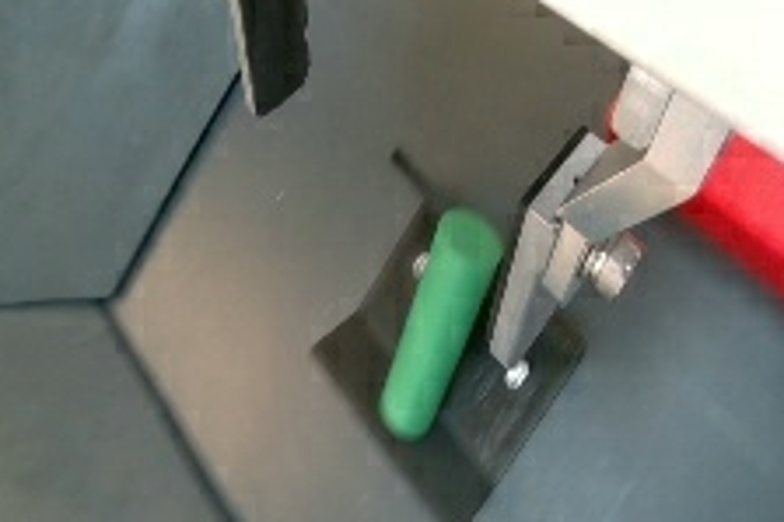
### What's the minimum gripper opening that fits around the green cylinder at pixel (467,253)? (Unit: cm) A rough figure will do. Reply in plain English.
About 3 cm, judging by the image.

